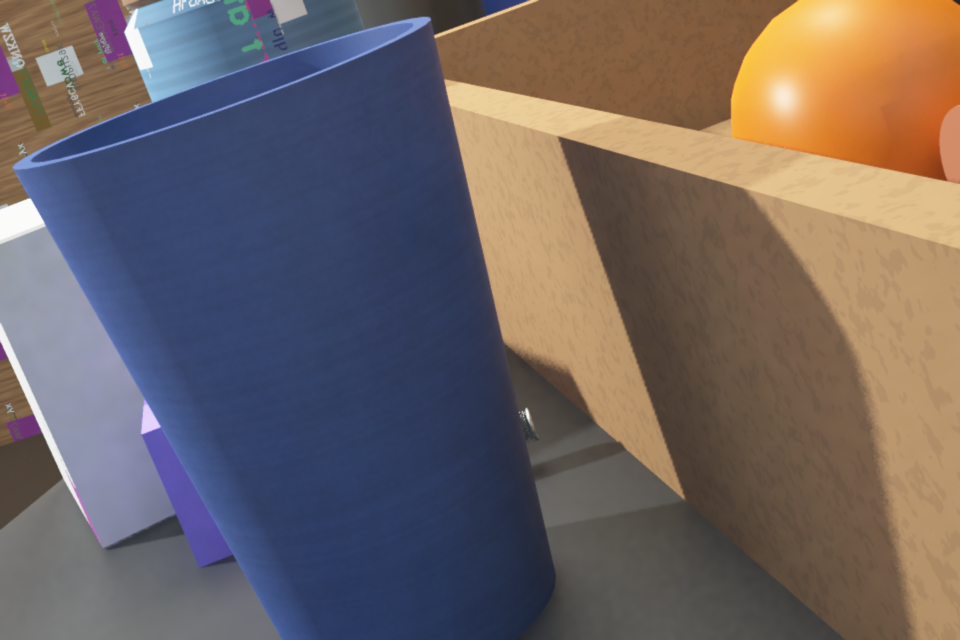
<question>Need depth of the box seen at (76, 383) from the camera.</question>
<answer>Maybe 34.1cm.</answer>
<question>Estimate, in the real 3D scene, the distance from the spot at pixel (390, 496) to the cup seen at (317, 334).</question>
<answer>Approximately 3.1cm.</answer>
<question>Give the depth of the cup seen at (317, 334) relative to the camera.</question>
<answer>The cup seen at (317, 334) sits about 21.3cm away.</answer>
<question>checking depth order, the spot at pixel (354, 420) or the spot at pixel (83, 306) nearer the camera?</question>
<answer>It looks like the spot at pixel (354, 420) is nearer.</answer>
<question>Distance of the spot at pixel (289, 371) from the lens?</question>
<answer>21.4cm.</answer>
